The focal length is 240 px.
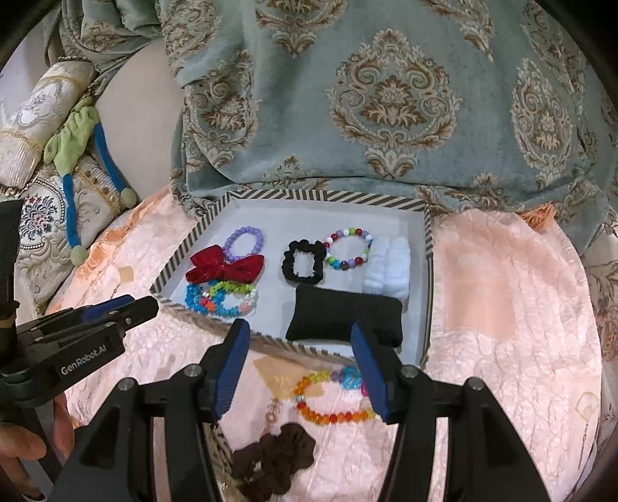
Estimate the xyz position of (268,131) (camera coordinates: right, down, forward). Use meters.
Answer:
(-0.052, -0.230, 0.362)

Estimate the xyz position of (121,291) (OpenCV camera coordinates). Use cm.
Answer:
(-32.4, 5.0, 34.1)

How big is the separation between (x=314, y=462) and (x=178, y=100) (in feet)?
2.253

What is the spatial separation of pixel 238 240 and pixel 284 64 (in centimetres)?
30.6

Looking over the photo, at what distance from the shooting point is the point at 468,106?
22.2 cm

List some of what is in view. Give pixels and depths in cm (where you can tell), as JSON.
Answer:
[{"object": "striped box", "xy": [427, 270], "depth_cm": 22.7}, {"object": "rainbow bracelet", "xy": [332, 398]}]

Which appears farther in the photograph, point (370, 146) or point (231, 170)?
point (231, 170)

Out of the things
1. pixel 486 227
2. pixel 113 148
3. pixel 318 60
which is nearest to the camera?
pixel 486 227

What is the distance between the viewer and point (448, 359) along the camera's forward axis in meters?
0.176

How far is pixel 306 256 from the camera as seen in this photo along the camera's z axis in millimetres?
300

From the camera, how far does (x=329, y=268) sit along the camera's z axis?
0.280 meters

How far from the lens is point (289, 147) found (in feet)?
1.215

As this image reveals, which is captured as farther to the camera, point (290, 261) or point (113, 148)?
point (113, 148)

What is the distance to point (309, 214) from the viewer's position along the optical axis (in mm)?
350

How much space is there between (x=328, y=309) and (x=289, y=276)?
0.078m

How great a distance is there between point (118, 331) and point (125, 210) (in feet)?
2.666

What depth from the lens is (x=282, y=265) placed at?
0.947 ft

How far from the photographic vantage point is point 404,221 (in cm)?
30.3
